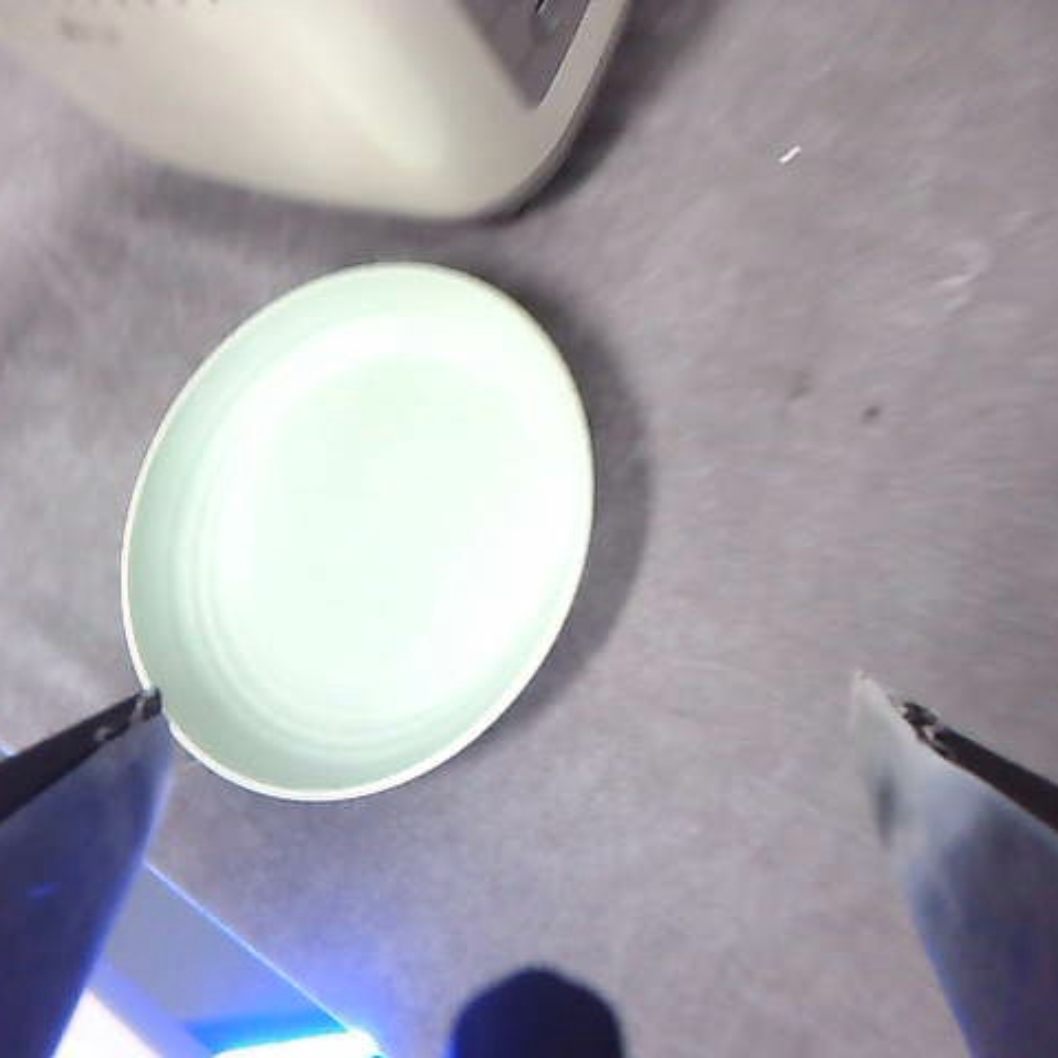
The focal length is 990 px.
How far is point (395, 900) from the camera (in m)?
0.337
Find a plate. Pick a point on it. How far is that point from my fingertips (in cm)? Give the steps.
Where the fingertips would meet: at (519, 717), depth ≈ 13.4 cm
Plate: at (360, 532), depth ≈ 37.9 cm
Forward = object depth − fingertip depth = 37.9 − 13.4 = 24.5 cm
Right of the fingertips ≈ -6.1 cm
Down from the fingertips ≈ -2.3 cm
Straight-line distance = √(forward² + right² + down²) = √(24.5² + (-6.1)² + (-2.3)²) = 25.4 cm
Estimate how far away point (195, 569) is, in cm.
40.5
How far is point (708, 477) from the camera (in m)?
0.324
